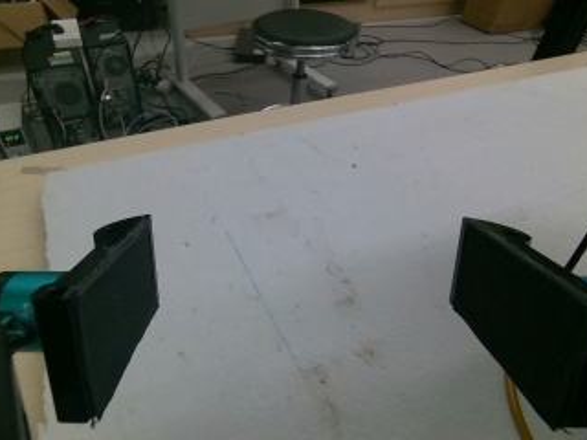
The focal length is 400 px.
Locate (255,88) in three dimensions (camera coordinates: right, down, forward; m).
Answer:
(-0.192, -0.661, 1.999)

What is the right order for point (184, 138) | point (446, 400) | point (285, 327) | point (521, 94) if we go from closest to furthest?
1. point (446, 400)
2. point (285, 327)
3. point (184, 138)
4. point (521, 94)

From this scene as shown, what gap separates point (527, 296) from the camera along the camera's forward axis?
78 mm

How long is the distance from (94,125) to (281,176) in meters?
1.26

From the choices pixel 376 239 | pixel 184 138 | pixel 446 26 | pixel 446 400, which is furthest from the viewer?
pixel 446 26

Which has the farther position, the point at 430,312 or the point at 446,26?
the point at 446,26

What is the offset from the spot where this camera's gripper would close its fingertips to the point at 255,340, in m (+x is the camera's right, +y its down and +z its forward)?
(-0.026, 0.068, 0.135)

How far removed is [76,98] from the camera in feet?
4.24

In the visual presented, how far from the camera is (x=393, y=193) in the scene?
367 millimetres

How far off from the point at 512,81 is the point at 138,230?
62.2 centimetres

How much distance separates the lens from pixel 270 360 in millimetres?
240

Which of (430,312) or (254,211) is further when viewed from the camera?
(254,211)

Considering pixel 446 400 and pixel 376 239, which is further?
pixel 376 239

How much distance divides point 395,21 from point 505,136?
273.6 centimetres

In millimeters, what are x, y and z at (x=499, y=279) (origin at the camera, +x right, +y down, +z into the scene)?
(43, 13, 86)

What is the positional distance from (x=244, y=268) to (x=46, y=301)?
0.23 metres

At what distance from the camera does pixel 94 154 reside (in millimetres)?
407

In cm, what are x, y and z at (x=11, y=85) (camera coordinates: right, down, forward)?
(-142.7, -68.4, 191.0)

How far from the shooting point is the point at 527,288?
78 millimetres

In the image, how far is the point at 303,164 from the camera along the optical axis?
392 mm

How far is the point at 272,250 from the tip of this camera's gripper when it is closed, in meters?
0.19

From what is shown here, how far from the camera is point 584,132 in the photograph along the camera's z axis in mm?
470

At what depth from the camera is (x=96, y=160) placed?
0.40 meters

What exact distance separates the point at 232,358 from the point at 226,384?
0.63 inches

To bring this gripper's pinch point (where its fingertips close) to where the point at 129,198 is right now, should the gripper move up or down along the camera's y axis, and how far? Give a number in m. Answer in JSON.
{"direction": "up", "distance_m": 0.026}

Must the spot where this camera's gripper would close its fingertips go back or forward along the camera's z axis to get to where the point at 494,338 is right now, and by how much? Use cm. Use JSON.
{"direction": "back", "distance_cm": 2.5}

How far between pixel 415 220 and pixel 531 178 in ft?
0.47
